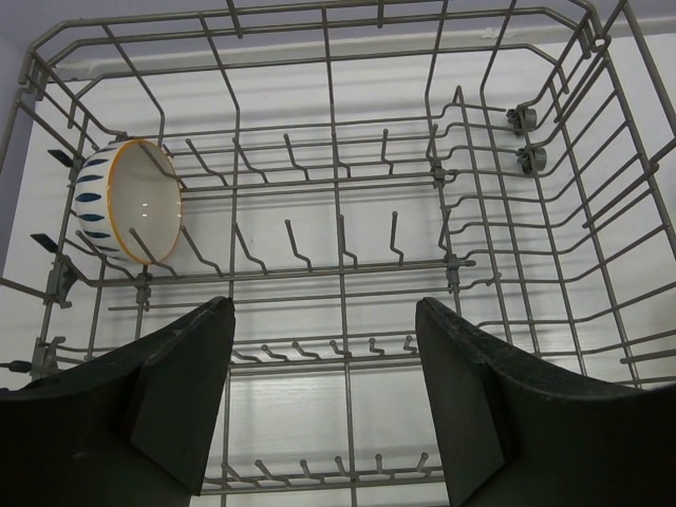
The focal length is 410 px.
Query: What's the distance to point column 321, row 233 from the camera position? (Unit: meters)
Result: Roughly 0.442 meters
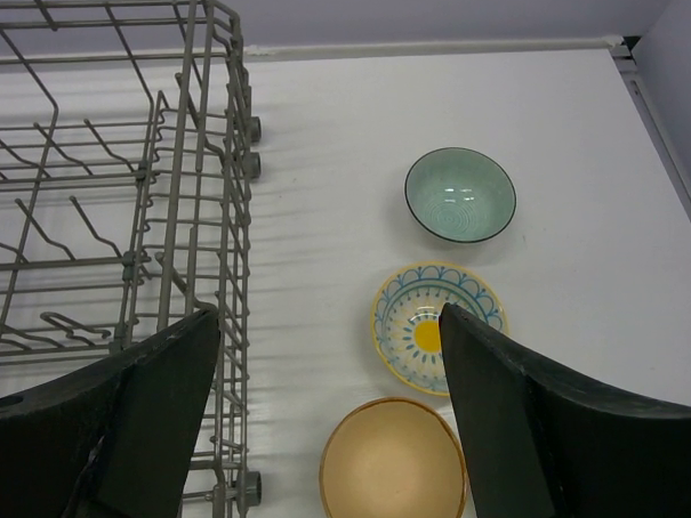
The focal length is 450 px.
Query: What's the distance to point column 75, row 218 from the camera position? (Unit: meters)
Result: Roughly 0.476 meters
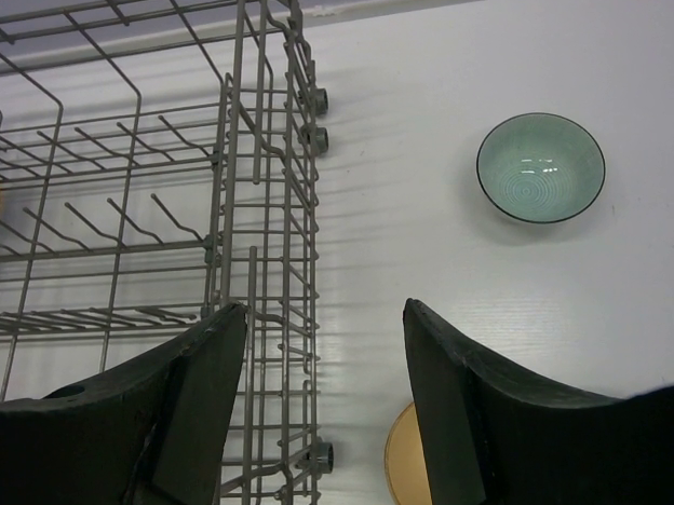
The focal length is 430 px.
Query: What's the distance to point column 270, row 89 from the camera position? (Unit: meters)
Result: Roughly 0.501 meters
